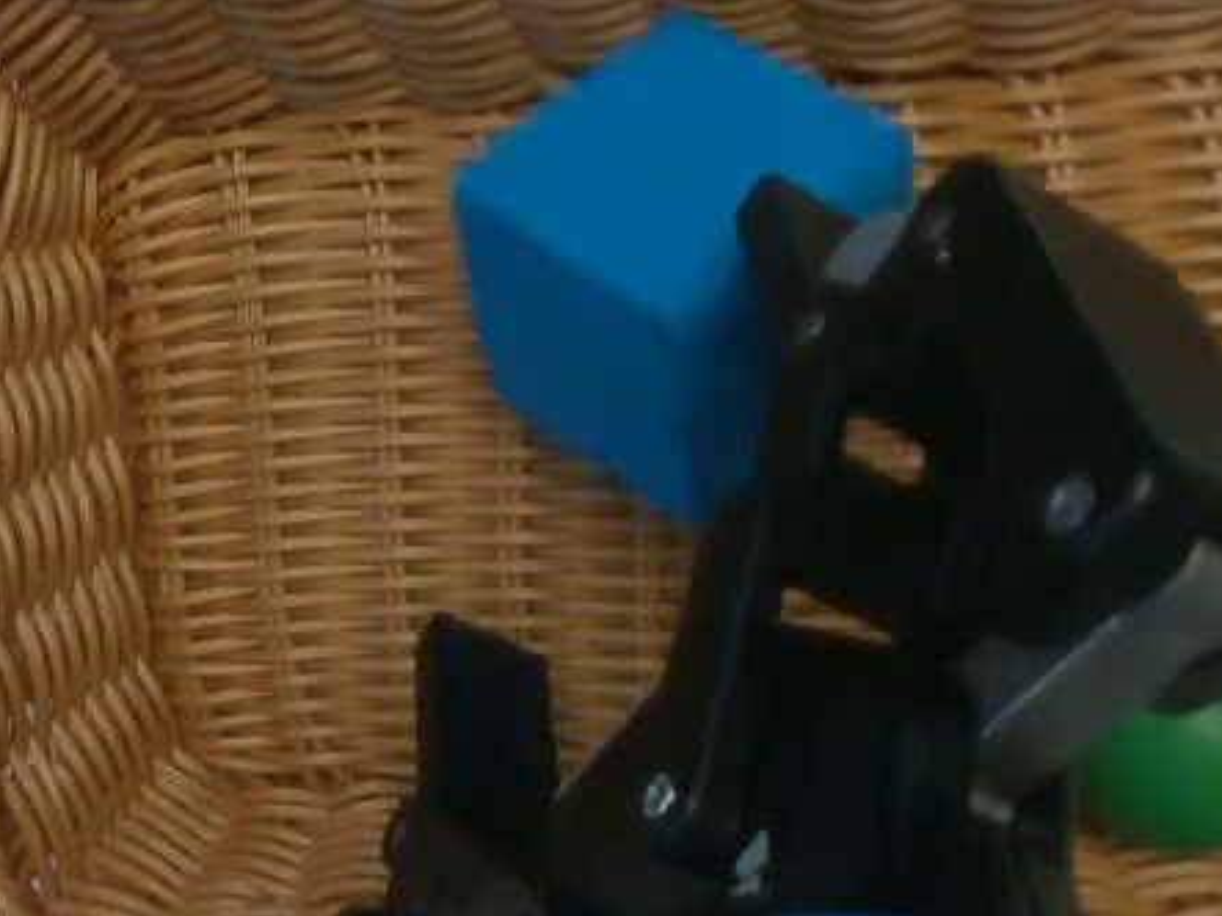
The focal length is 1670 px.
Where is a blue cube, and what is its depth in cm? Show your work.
Position in the image: (597, 213)
Edge pixels: (541, 430), (763, 55)
Apparent size = √((763 − 541)² + (430 − 55)²) = 436 px
Real size ≈ 6.9 cm
Depth = focal length × real size ÷ apparent size = 1670 × 6.9 ÷ 436 = 26.4 cm
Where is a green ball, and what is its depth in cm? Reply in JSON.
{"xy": [1204, 779], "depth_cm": 27.8}
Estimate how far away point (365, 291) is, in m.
0.32
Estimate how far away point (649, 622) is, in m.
0.33
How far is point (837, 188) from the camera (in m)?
0.24
